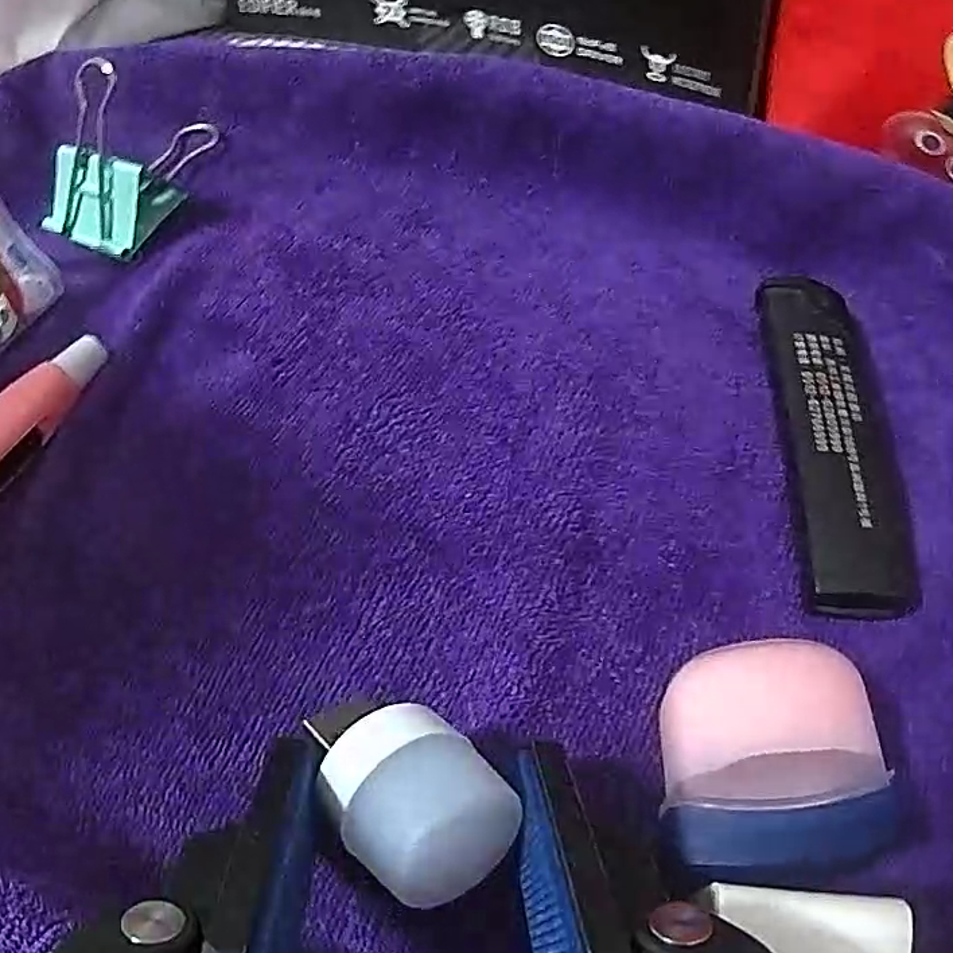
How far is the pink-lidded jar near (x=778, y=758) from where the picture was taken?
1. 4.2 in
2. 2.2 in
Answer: 1
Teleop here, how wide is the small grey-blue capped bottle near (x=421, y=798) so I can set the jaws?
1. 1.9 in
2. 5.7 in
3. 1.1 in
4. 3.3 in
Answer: 3
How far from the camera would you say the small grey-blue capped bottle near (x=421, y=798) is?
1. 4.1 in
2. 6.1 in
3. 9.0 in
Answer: 1
